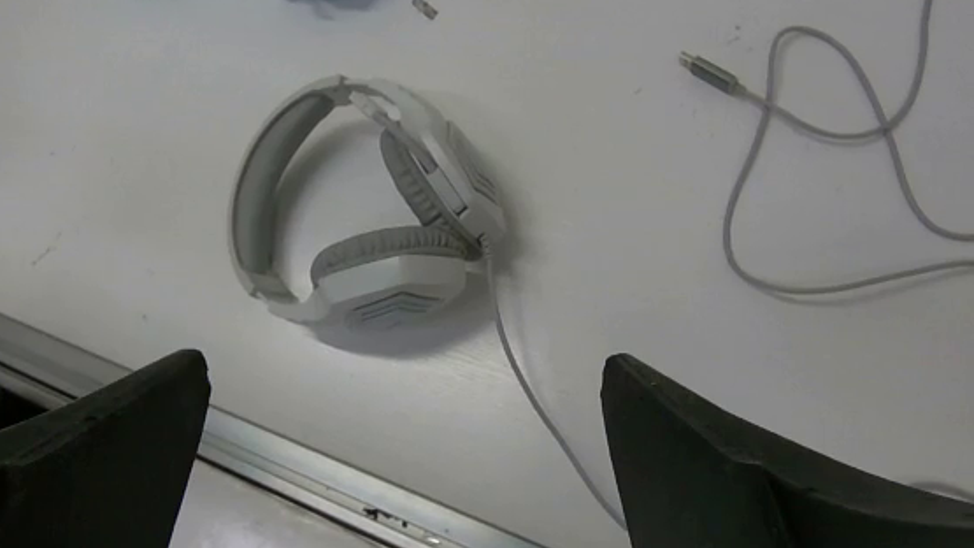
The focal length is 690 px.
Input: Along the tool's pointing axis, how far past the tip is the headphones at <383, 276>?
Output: 8.0 inches
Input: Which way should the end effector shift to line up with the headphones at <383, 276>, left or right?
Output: Left
